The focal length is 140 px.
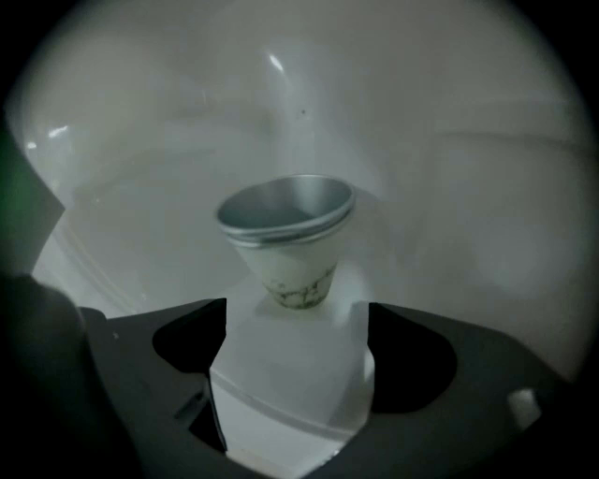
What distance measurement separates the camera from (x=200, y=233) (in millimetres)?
193

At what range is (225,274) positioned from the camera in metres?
0.18

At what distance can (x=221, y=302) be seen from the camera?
0.09m

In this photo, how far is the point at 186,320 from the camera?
0.180 ft

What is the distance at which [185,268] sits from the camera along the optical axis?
19.1 centimetres

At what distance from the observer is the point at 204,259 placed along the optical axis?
19.2cm
